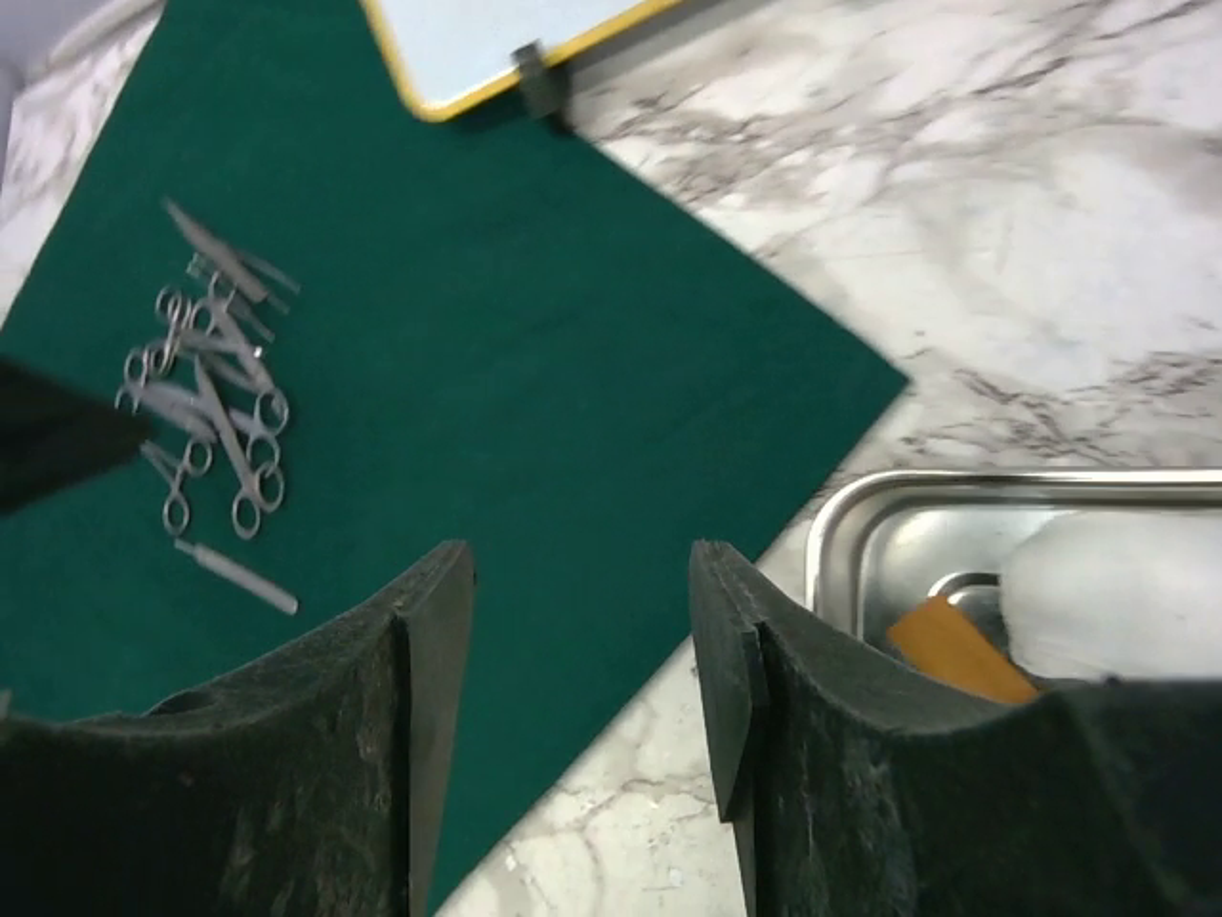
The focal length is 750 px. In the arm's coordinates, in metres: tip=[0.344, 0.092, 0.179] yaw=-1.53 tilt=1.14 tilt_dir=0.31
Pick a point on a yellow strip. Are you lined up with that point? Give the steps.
Yellow strip: at (430, 113)
Spot straight below the gripper: (803, 577)
Gap right in the image ≈ -0.167 m
Gap up in the image ≈ 0.235 m
Image right, in the arm's axes = (cos(yaw), sin(yaw)) = (cos(-1.53), sin(-1.53)) = (0.041, -0.999)
Image up, in the arm's axes = (-sin(yaw), cos(yaw)) = (0.999, 0.041)
Move = gap right * image right + gap up * image up = -0.167 * (0.041, -0.999) + 0.235 * (0.999, 0.041) = (0.228, 0.176) m
New position = tip + move = (0.344, 0.092) + (0.228, 0.176) = (0.572, 0.268) m
Length of the move = sqrt(0.228^2 + 0.176^2) = 0.288 m
Lined up (within 0.02 m)? 0.288 >= 0.02, so no
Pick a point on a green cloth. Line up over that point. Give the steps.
Green cloth: at (531, 367)
Spot straight below the gripper: (803, 577)
Gap right in the image ≈ -0.125 m
Gap up in the image ≈ 0.103 m
Image right, in the arm's axes = (cos(yaw), sin(yaw)) = (cos(-1.53), sin(-1.53)) = (0.041, -0.999)
Image up, in the arm's axes = (-sin(yaw), cos(yaw)) = (0.999, 0.041)
Move = gap right * image right + gap up * image up = -0.125 * (0.041, -0.999) + 0.103 * (0.999, 0.041) = (0.098, 0.129) m
New position = tip + move = (0.344, 0.092) + (0.098, 0.129) = (0.442, 0.221) m
Length of the move = sqrt(0.098^2 + 0.129^2) = 0.162 m
Lined up before the move (within 0.02 m)? 0.162 >= 0.02, so no
